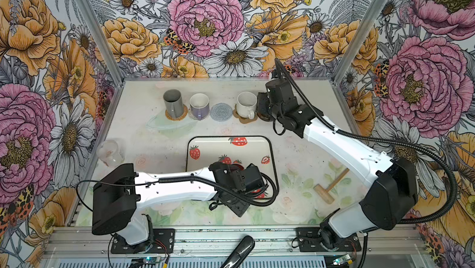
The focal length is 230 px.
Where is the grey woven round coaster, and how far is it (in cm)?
(221, 111), 110.2 cm
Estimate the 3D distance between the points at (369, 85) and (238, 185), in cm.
81.8
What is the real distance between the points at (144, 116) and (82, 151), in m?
0.288
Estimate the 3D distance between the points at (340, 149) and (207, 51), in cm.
80.8
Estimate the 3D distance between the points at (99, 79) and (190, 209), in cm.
73.7
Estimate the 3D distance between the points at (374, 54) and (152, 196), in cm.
104.8
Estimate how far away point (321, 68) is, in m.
1.255
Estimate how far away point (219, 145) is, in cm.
98.6
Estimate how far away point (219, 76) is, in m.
1.291
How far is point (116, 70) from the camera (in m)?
1.211
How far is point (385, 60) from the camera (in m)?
0.928
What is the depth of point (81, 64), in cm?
94.3
